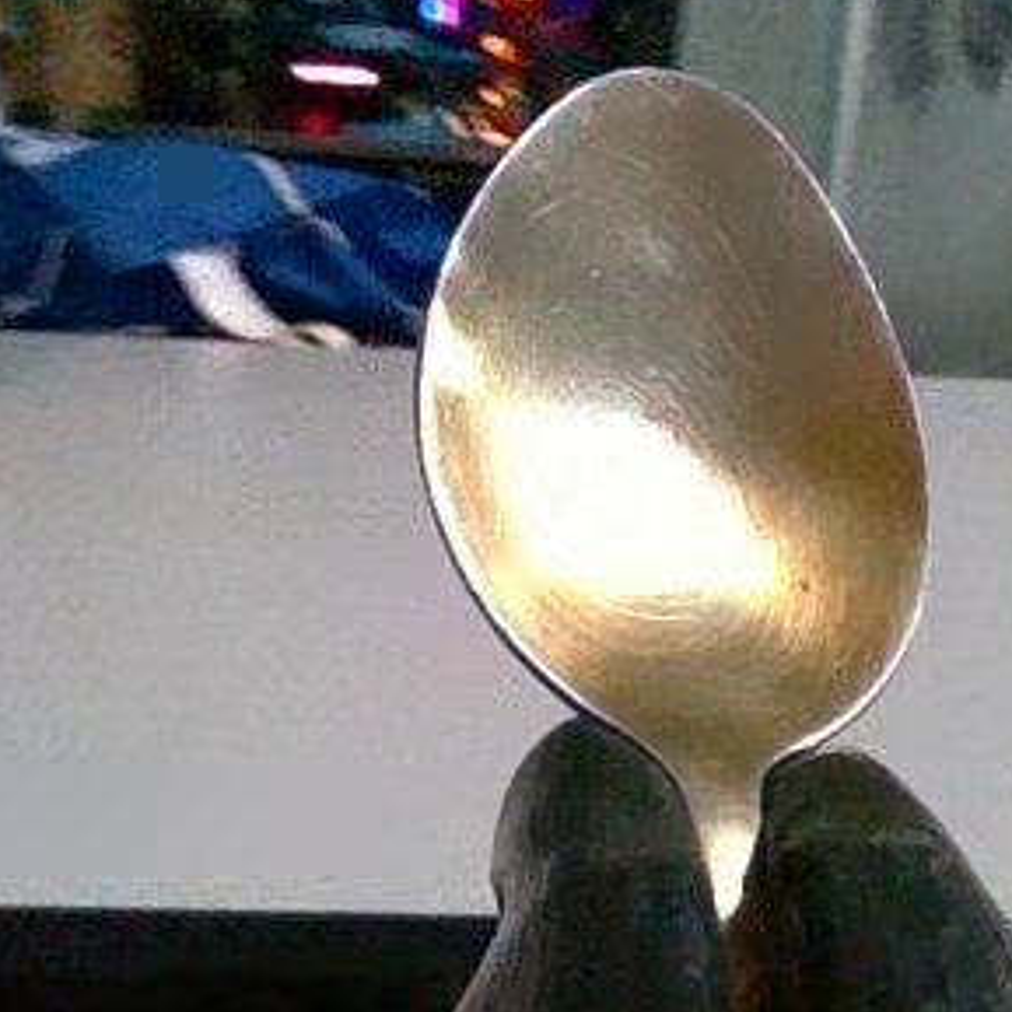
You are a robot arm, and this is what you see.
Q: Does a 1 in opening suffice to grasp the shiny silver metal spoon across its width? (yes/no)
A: no
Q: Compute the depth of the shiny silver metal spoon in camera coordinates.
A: Relative to the camera, the shiny silver metal spoon sits at a depth of 5 in.
